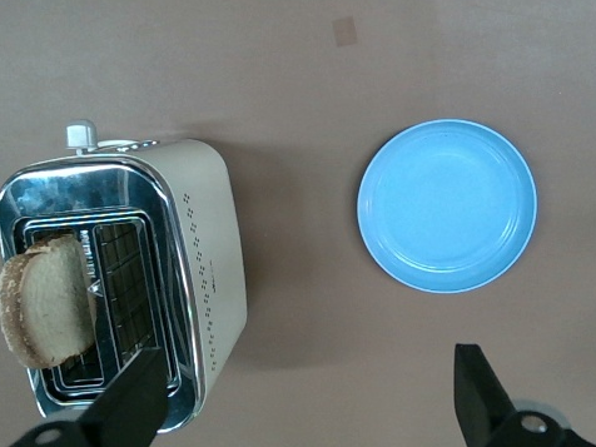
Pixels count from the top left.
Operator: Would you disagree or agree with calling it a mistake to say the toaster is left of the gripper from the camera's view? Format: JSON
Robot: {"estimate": "disagree"}
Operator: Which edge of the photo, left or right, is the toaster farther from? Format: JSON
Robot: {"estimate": "right"}
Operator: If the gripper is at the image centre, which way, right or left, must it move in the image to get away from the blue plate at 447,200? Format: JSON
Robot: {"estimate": "left"}
